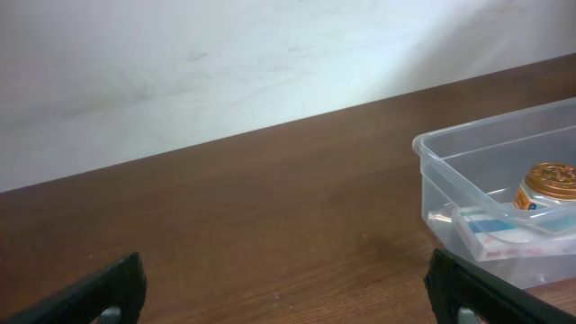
side-to-side offset of the gold embossed lid at (551,178) from fingertips
(Unit: meters) Answer in JSON. Use signs: + is right.
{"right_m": 0.219}
How much further along its pointing direction must the tool tip go to reach the level of the gold embossed lid at (551,178) (meters)? Answer in JSON.
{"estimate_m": 0.140}
